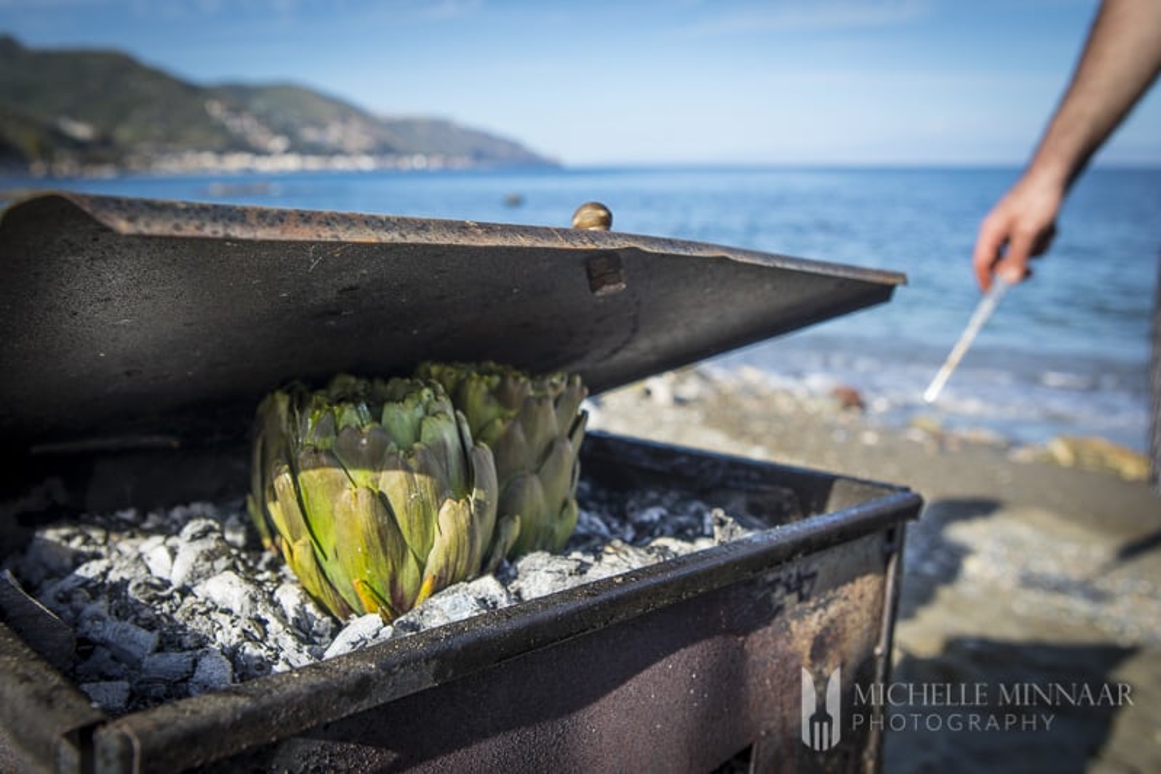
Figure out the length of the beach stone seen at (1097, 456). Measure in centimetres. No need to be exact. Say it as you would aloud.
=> Twenty-five centimetres
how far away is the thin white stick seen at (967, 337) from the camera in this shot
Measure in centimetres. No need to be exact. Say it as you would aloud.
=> One hundred seven centimetres
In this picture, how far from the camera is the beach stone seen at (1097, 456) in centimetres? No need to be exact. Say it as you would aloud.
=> Two hundred sixty-nine centimetres
